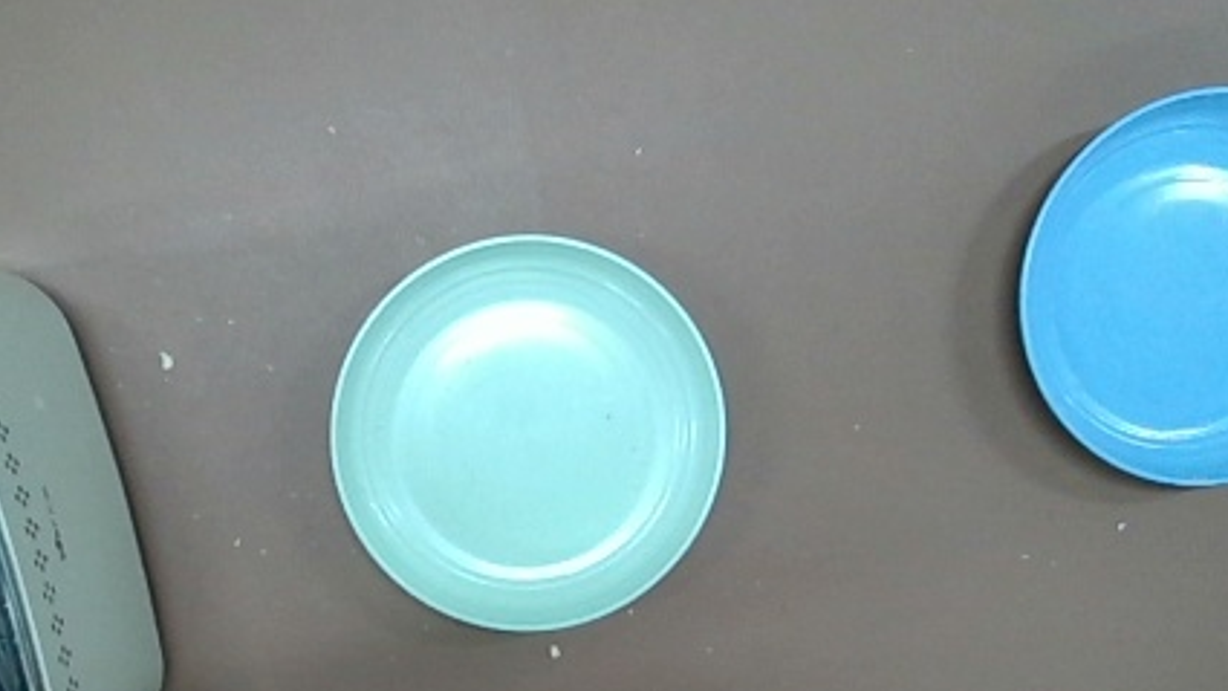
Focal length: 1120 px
Would the mint-green plate at pixel (527, 409) be too wide to fit between fingers spread 130 mm apart?
Answer:
Yes.
To get the blue plate at pixel (1200, 313) over to the mint-green plate at pixel (527, 409), would it have to go right or left in the image?
Answer:
Left.
